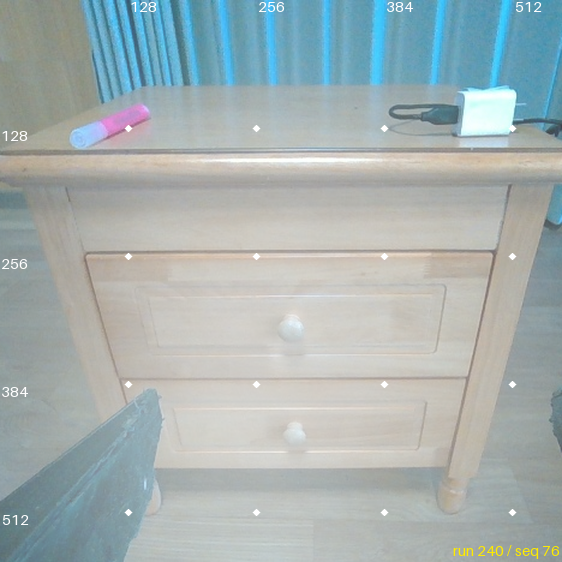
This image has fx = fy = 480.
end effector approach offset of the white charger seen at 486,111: 36 cm.
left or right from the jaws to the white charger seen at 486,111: Right.
